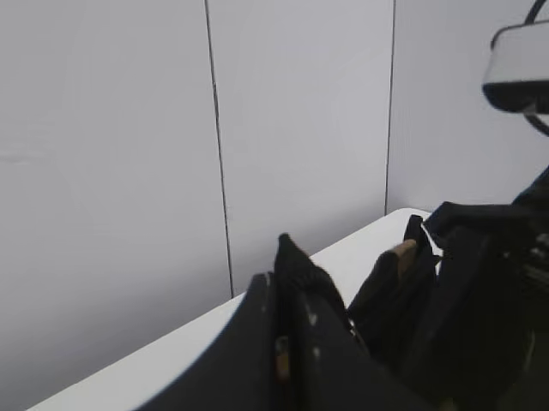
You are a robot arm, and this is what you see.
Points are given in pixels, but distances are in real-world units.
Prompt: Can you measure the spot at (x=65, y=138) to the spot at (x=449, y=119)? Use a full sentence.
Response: The estimated distance from the spot at (x=449, y=119) to the spot at (x=65, y=138) is 65.7 centimetres.

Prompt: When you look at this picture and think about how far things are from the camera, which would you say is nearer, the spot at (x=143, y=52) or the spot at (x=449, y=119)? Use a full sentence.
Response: From the camera's viewpoint, the closer of the spot at (x=143, y=52) and the spot at (x=449, y=119) is the spot at (x=143, y=52).

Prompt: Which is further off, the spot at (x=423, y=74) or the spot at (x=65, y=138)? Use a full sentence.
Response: Between the spot at (x=423, y=74) and the spot at (x=65, y=138), the greater distance from the camera belongs to the spot at (x=423, y=74).

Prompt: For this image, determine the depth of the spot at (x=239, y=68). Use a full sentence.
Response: The camera is separated from the spot at (x=239, y=68) by 61.4 centimetres.

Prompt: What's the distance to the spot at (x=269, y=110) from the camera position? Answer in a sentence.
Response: The distance from the camera to the spot at (x=269, y=110) comes out to 66.8 centimetres.

